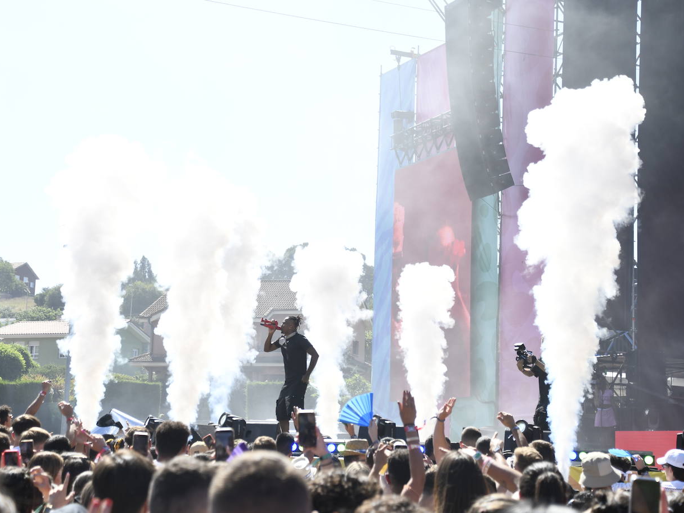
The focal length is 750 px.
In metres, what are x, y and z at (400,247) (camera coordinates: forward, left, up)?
(29.77, -2.32, 0.35)

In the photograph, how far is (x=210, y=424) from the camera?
1223 cm

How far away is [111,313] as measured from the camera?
59.1ft

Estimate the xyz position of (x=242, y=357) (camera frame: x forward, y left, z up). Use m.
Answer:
(43.35, 5.76, -5.82)

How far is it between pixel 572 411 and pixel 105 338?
11.2 meters

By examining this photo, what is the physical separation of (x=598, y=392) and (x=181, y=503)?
59.8ft

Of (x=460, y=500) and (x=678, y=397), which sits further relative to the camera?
(x=678, y=397)

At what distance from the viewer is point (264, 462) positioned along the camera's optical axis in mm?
1800

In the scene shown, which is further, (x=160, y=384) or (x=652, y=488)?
(x=160, y=384)

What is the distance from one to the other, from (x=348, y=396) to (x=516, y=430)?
3554cm

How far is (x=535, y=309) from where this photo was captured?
2238 cm

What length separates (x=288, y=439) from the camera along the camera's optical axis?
603 centimetres

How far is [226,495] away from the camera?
176cm

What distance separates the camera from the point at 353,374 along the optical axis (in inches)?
1861

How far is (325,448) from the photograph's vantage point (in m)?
4.41

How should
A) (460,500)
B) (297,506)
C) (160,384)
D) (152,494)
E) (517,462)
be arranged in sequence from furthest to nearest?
(160,384) > (517,462) > (460,500) > (152,494) > (297,506)

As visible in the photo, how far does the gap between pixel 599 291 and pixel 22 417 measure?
1385 centimetres

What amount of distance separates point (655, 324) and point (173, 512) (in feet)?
58.3

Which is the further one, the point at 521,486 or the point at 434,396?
the point at 434,396

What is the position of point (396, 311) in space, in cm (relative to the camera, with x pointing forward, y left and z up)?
(2954, -215, -218)

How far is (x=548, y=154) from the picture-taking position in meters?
14.4

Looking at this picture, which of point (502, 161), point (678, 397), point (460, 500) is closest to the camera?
point (460, 500)

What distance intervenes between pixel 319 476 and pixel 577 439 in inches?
694
